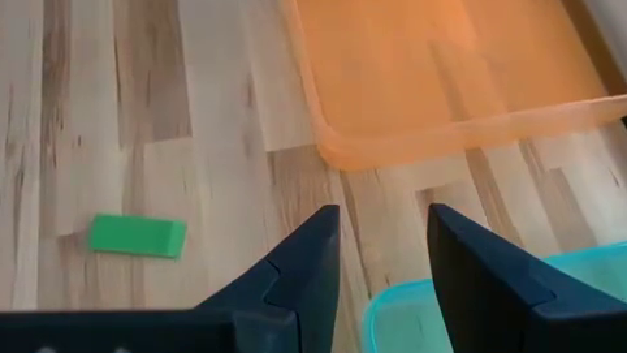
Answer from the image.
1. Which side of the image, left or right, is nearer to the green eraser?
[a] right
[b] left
b
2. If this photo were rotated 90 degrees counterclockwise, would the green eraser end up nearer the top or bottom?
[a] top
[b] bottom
b
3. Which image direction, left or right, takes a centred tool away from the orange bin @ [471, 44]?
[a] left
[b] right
a
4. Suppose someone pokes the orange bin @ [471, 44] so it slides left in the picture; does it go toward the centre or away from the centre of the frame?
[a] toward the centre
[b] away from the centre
a
